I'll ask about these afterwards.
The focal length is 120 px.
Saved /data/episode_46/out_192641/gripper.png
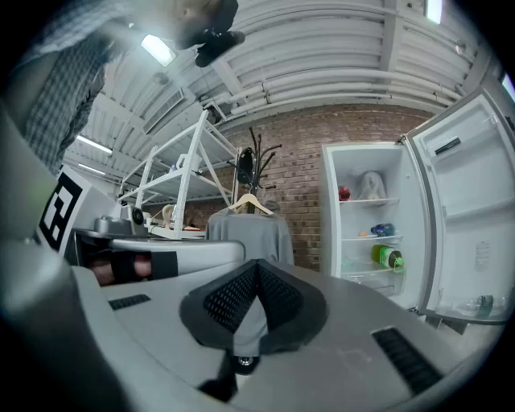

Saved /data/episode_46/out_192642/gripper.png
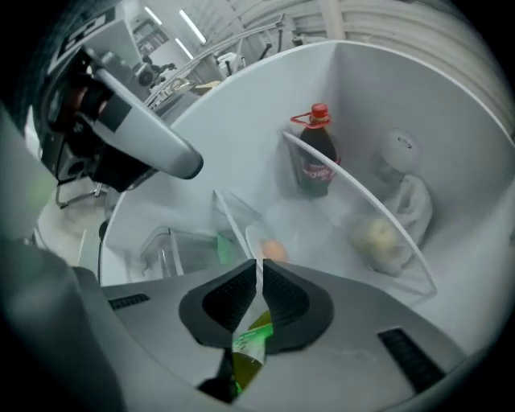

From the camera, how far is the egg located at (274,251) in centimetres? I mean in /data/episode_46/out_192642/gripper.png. 21.6
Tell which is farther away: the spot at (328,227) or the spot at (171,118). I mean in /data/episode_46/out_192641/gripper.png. spot at (171,118)
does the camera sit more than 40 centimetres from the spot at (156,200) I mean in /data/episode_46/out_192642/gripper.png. No.
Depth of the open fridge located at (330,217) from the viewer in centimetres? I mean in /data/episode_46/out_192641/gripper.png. 48.0
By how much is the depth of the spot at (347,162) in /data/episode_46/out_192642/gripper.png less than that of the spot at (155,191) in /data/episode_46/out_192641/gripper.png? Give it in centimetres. 77.9
